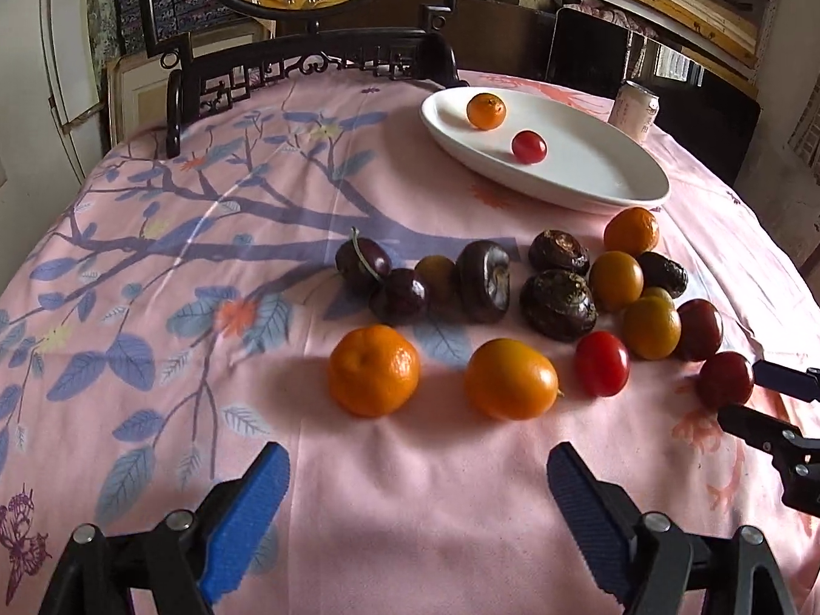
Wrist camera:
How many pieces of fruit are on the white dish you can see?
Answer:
There are two pieces of fruit on the white dish.
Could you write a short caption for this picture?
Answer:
Small colourful fruits wait on a patterned pink tablecloth within a robot's reach.
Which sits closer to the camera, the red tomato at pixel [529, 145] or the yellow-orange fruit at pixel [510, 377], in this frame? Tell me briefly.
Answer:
the yellow-orange fruit
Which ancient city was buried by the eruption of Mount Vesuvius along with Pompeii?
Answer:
Herculaneum
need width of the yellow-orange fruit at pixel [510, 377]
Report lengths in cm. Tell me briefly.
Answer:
My estimate is 4.0cm.
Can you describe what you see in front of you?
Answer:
I see a table covered with a pink cloth that has a pattern of blue branches, leaves and a few flowers. Small orange, red and dark fruits are spread across it, with a white oval dish and a can towards the back. Black gripper parts, some with blue pads, reach in from the edges of the view.
